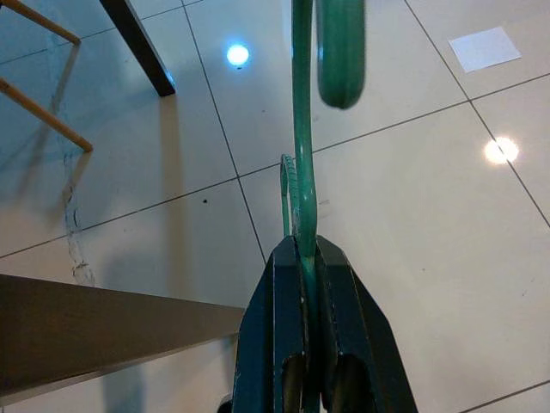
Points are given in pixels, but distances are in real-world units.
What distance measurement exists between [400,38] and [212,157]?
573 mm

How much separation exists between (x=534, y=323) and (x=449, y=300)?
0.148 meters

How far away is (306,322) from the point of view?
0.235 ft

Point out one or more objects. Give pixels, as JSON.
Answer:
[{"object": "green wire hanger", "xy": [301, 155]}]

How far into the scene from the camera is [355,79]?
6.3 cm

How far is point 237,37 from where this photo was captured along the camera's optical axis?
92.0cm

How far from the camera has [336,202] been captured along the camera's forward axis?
2.419 feet

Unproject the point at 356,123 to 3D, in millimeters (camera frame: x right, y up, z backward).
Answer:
(192, 193, -816)

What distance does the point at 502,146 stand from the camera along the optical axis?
77.0cm

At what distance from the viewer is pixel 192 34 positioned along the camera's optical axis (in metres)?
0.925

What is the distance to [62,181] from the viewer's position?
2.783 ft

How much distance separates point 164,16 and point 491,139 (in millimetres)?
894

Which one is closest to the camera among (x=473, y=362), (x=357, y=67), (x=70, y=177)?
(x=357, y=67)

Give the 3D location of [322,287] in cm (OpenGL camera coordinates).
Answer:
(1.1, -1.9, -8.1)

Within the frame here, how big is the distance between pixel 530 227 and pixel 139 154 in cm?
86.9

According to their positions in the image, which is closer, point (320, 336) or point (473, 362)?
point (320, 336)

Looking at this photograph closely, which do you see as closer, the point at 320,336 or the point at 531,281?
the point at 320,336

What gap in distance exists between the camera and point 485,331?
0.628 metres
